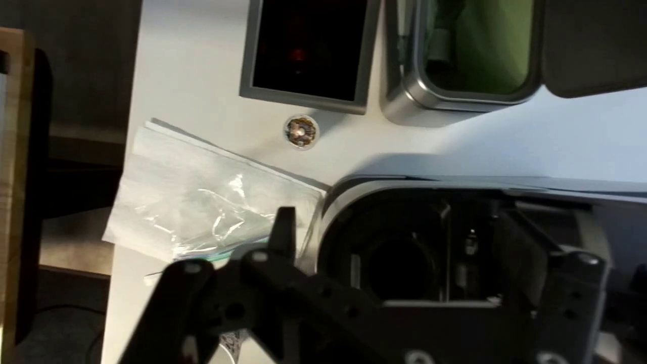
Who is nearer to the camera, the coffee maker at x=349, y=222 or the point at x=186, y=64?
coffee maker at x=349, y=222

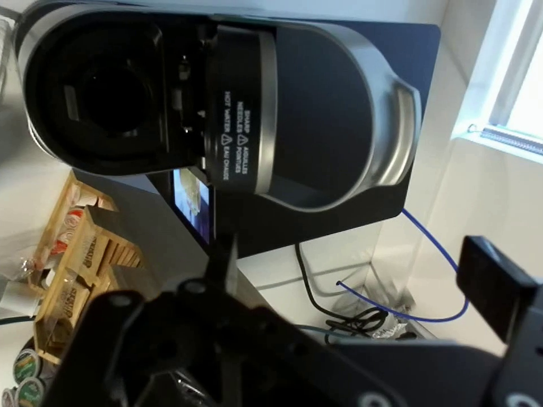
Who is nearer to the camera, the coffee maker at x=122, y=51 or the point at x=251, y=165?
point at x=251, y=165

